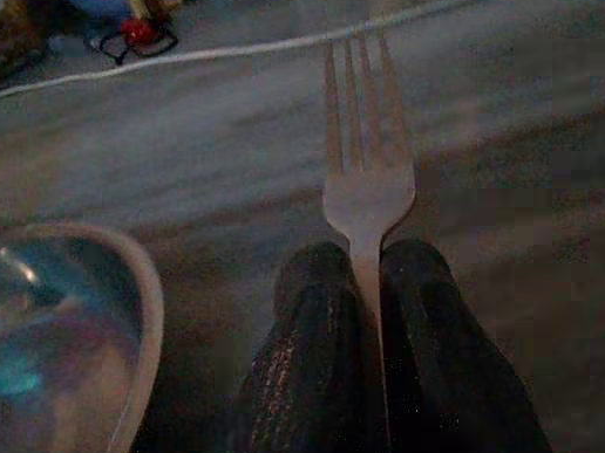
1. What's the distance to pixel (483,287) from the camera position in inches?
4.5 inches from the camera.
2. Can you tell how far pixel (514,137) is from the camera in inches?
That's 6.1 inches.
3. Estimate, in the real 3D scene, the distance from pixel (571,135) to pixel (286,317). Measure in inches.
It comes to 4.8 inches.
